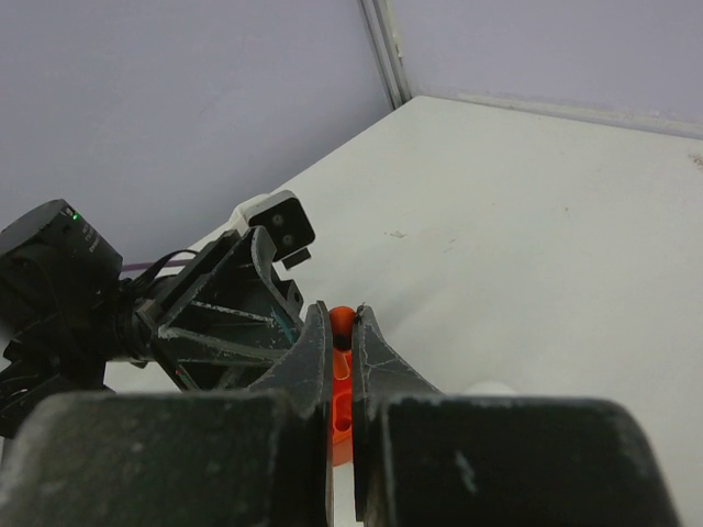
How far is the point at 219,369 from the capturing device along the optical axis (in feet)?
0.757

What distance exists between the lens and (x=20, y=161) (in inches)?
20.84

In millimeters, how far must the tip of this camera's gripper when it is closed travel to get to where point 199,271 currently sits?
135

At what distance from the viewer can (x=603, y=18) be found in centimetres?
42.3

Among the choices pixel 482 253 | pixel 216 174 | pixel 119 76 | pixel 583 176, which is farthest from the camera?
pixel 216 174

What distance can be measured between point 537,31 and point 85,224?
0.505 meters

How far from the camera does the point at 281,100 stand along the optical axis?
0.671 meters

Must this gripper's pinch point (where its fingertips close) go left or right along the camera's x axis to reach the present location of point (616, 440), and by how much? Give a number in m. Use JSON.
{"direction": "right", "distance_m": 0.022}

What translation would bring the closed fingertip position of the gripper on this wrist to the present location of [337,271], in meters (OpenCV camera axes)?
(-0.013, -0.009, 0.320)

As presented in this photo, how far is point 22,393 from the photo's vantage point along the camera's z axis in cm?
26.3

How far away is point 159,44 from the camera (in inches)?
21.87

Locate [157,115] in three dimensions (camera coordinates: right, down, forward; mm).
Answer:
(-268, -206, 588)

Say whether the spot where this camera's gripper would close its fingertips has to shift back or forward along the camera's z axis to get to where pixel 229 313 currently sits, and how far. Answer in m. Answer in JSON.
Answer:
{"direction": "forward", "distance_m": 0.067}

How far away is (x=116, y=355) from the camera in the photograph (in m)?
0.284

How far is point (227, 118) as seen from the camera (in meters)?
0.640

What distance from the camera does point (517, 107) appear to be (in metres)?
0.577

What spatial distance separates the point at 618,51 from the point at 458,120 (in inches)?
8.75

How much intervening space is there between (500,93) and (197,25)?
1.388 feet

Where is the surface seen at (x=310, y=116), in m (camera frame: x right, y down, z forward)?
(-0.068, -0.245, 0.708)

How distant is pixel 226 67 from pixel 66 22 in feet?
0.630

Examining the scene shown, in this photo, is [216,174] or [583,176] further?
[216,174]

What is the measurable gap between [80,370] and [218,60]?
0.478 metres

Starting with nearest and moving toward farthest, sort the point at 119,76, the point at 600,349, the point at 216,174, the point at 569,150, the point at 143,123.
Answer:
1. the point at 600,349
2. the point at 569,150
3. the point at 119,76
4. the point at 143,123
5. the point at 216,174

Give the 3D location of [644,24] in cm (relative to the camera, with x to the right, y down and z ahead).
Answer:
(27.6, -22.6, 40.0)

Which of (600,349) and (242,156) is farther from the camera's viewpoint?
(242,156)

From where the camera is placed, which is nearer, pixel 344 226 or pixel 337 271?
pixel 337 271

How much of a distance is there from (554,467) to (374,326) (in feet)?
0.298
